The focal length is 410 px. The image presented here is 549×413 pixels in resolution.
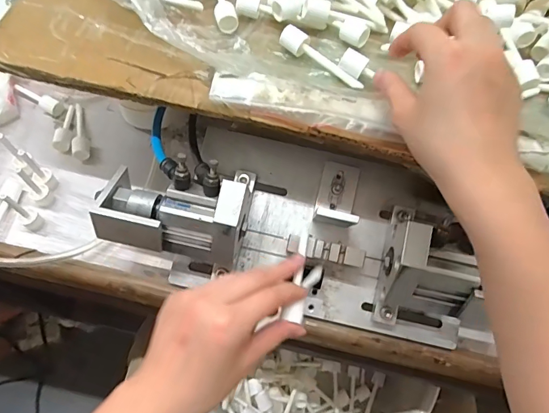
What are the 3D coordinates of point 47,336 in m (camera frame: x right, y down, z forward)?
(-0.556, 0.318, 1.012)

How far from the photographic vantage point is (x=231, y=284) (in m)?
0.279

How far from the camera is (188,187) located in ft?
1.152

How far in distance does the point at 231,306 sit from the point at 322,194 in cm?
17.4

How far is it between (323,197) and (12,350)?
38.62 inches

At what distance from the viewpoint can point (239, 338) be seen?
0.258m

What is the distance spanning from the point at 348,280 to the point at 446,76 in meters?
0.219

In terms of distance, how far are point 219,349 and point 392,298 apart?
0.166 m

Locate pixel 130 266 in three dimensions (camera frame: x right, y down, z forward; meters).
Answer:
(-0.148, 0.061, 0.422)

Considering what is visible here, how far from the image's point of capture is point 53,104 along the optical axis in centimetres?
48.7

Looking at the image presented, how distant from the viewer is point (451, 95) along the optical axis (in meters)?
0.233

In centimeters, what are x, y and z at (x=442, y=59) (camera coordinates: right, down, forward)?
(9.8, -8.6, 23.4)

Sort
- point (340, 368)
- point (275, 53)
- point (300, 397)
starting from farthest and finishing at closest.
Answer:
point (340, 368), point (300, 397), point (275, 53)

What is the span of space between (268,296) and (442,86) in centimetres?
17.3

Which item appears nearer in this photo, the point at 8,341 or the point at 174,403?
the point at 174,403

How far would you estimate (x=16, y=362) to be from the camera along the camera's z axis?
100.9 centimetres

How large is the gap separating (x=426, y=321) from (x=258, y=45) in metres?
0.301

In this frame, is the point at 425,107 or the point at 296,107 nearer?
the point at 425,107

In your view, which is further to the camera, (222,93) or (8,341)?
(8,341)

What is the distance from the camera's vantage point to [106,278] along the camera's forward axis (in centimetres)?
39.8

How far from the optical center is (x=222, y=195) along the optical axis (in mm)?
335

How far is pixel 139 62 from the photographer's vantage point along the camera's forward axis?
1.138 feet

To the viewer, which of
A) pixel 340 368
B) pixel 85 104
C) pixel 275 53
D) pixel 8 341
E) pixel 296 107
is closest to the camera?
pixel 296 107
